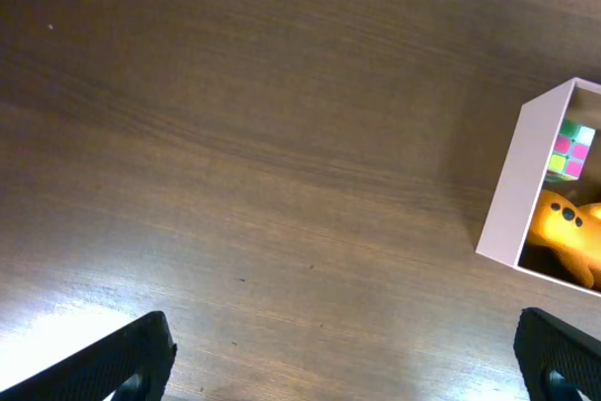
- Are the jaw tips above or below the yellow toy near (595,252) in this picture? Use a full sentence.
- The jaw tips appear below the yellow toy near (595,252) in the picture.
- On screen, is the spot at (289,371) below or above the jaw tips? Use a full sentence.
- The spot at (289,371) appears below the jaw tips in the camera image.
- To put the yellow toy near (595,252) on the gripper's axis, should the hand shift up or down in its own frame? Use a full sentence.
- To aim directly at the yellow toy near (595,252), the end effector must shift, in its own frame, down.
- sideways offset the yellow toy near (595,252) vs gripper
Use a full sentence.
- Seen from the wrist camera, the yellow toy near (595,252) is offset from the fingertips by 252 mm to the right.
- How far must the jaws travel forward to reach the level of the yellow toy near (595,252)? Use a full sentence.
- Only counting the approach direction, the yellow toy near (595,252) is forward of the fingertip plane by 235 mm.
